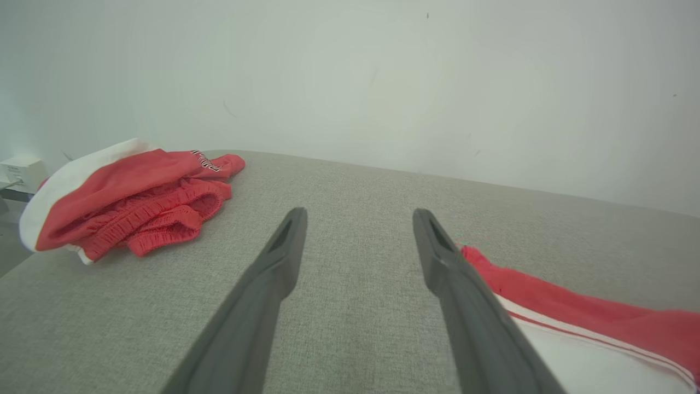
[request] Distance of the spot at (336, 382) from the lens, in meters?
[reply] 0.168 meters.
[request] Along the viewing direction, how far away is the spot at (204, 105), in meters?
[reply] 0.589 meters.
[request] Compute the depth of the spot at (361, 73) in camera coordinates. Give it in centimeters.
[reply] 53.9 centimeters.
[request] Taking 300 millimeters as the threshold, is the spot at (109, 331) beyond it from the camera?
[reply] No.
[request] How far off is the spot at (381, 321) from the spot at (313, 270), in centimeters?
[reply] 7.3 centimeters.
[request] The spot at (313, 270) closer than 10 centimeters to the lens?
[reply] No.
